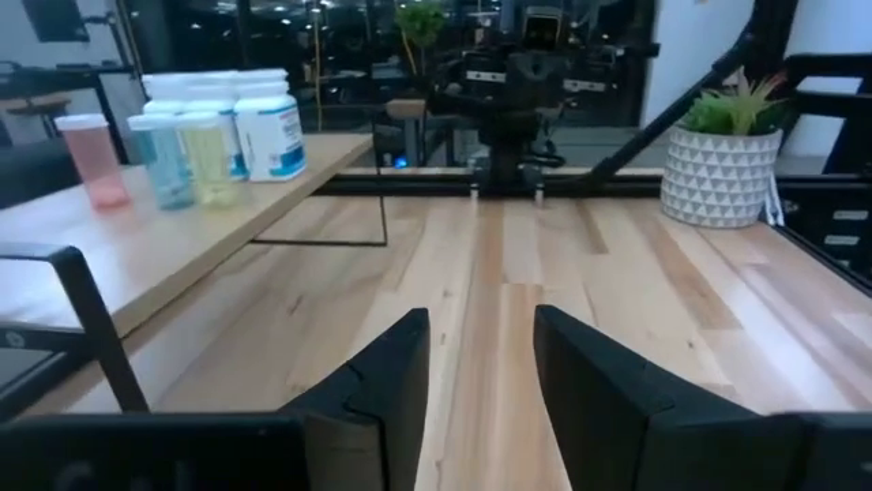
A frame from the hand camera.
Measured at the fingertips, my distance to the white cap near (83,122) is 32.1 cm.
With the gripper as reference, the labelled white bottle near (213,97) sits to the left.
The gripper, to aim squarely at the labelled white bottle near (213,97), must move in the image up.
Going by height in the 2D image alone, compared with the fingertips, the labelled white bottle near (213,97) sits higher.
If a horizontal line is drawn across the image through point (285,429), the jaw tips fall above it.
